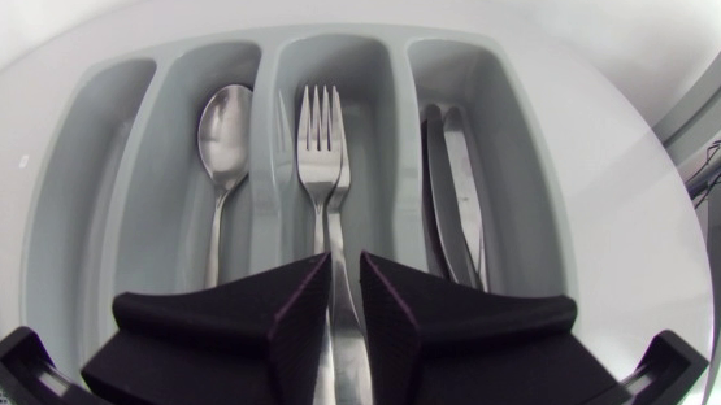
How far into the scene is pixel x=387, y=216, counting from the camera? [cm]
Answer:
Depth: 13.7 cm.
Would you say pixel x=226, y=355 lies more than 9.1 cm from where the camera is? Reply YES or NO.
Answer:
NO
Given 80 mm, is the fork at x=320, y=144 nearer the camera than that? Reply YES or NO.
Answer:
NO
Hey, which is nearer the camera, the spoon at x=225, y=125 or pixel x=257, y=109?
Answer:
Pixel x=257, y=109.
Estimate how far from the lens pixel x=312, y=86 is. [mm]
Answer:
Roughly 160 mm.
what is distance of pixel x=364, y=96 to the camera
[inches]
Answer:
Roughly 6.6 in from the viewpoint.
